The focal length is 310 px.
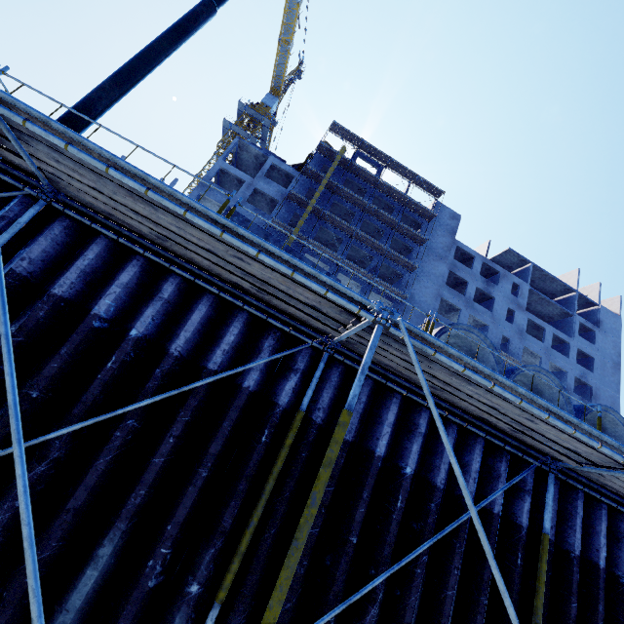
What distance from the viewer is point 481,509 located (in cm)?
453

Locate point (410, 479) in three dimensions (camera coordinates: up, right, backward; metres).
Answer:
(-2.27, 1.35, -4.24)

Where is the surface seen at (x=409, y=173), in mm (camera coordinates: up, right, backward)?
(17145, 11971, -38500)

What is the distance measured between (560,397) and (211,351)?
6.75 meters

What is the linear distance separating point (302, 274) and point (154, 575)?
11.2ft

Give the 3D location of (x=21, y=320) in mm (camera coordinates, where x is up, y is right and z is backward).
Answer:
(-93, -3265, -3512)

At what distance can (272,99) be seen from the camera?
52.1 meters

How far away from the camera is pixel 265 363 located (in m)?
4.15

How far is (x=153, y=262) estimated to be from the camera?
4160 millimetres

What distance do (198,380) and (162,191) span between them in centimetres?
219

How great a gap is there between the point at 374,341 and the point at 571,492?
495cm

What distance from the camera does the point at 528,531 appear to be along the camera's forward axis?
468cm

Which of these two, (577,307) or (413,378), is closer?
(413,378)

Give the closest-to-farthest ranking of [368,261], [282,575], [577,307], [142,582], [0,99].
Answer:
[282,575]
[0,99]
[142,582]
[368,261]
[577,307]

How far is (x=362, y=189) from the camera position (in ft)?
126

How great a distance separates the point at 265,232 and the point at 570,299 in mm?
50693

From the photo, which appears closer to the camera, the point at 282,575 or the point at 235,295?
the point at 282,575

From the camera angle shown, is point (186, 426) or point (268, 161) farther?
point (268, 161)

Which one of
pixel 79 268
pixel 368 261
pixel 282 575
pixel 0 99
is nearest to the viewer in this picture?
pixel 282 575

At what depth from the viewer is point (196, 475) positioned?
3537 millimetres

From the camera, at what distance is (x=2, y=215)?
3.73 m

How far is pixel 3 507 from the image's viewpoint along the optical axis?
3004 millimetres

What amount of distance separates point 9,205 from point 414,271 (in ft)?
117
